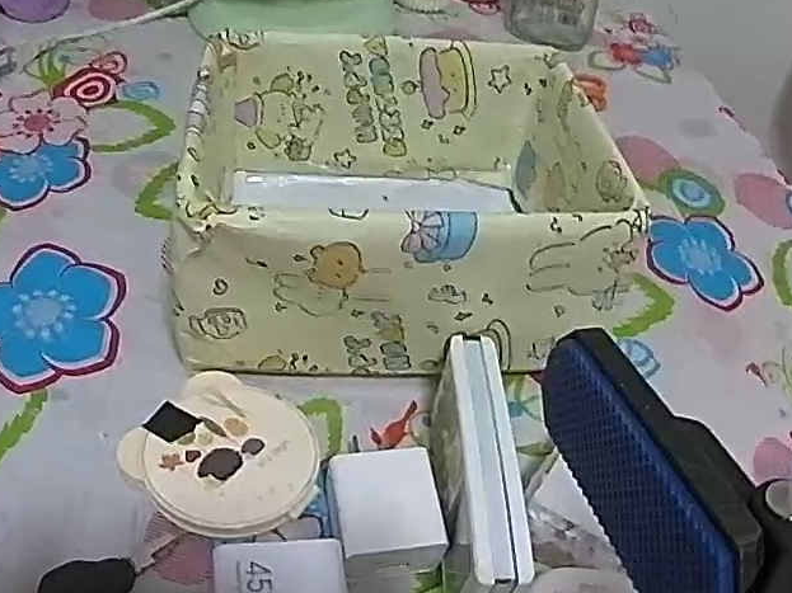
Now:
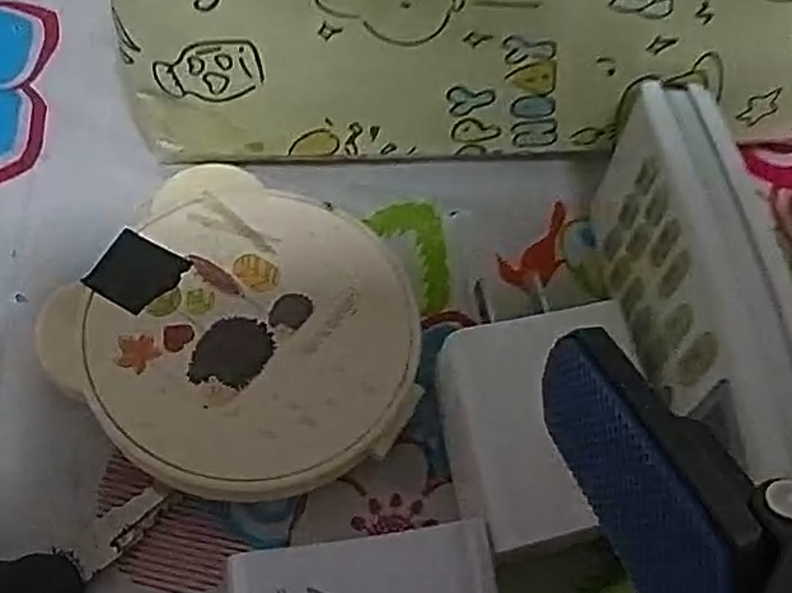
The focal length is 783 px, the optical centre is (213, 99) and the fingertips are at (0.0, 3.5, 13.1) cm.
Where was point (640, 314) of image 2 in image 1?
[442, 460]
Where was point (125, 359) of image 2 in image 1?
[164, 465]
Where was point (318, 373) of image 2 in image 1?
[265, 476]
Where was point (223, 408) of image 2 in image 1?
[214, 490]
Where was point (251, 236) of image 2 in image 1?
[234, 409]
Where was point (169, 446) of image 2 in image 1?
[186, 507]
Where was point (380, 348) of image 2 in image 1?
[297, 467]
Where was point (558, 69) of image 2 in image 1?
[404, 330]
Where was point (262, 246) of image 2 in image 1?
[240, 415]
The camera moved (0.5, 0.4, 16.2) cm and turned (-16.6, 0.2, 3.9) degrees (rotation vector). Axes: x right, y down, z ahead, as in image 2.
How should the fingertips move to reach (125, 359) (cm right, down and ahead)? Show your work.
Match in image 1: (164, 465)
Lens distortion: too large to triangulate
Depth ~ 15.8 cm
Right of the camera ~ -1.9 cm
Down from the camera ~ 5.5 cm
From the fingertips = (right, down, depth) - fingertips = (-1.9, 5.5, 15.8) - (0.0, 3.5, 13.1) = (-1.9, 2.0, 2.7) cm
If I closed now, would that point be between the fingertips? no
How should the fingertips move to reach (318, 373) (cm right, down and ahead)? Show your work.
Match in image 1: (265, 476)
Lens distortion: too large to triangulate
Depth ~ 15.3 cm
Right of the camera ~ 2.1 cm
Down from the camera ~ 5.6 cm
From the fingertips = (right, down, depth) - fingertips = (2.1, 5.6, 15.3) - (0.0, 3.5, 13.1) = (2.1, 2.1, 2.2) cm
If I closed now, would that point be between the fingertips? no
